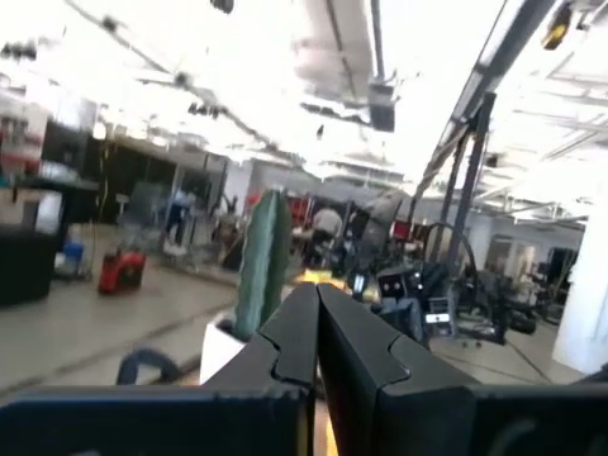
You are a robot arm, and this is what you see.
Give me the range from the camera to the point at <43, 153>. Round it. Roughly 424 cm from the viewpoint.
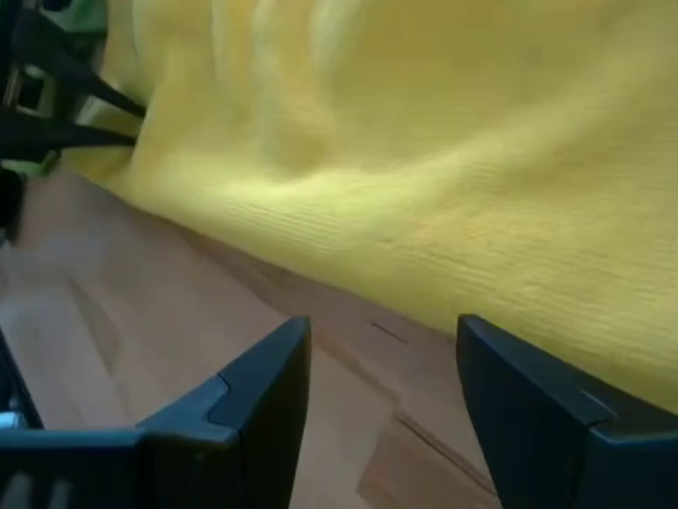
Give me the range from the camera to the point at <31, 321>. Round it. Roughly 43 cm from the viewpoint.
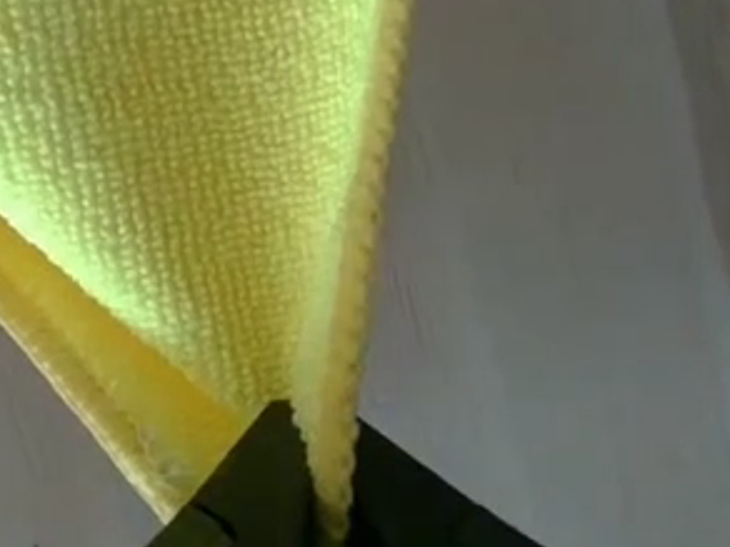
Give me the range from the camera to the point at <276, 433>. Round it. Roughly 9 cm from the viewpoint.
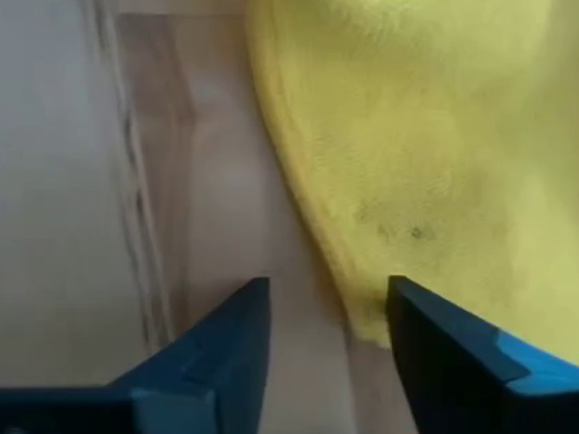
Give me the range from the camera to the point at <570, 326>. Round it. Roughly 14 cm from the viewpoint.
